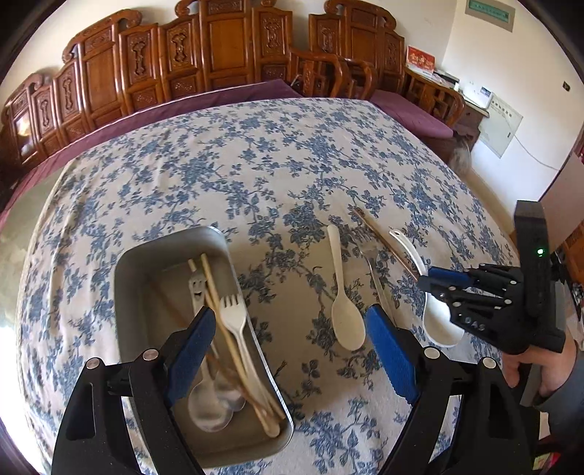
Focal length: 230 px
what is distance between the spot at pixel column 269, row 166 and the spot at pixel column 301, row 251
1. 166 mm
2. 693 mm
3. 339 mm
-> 1
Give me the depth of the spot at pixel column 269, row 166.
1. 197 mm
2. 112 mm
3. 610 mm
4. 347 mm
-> 4
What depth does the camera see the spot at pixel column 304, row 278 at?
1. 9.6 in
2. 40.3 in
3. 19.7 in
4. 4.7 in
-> 1
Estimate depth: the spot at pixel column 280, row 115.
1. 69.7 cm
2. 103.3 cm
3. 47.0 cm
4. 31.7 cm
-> 3
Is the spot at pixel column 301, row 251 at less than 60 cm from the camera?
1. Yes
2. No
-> 1
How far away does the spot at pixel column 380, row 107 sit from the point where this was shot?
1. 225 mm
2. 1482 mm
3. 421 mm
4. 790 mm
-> 4
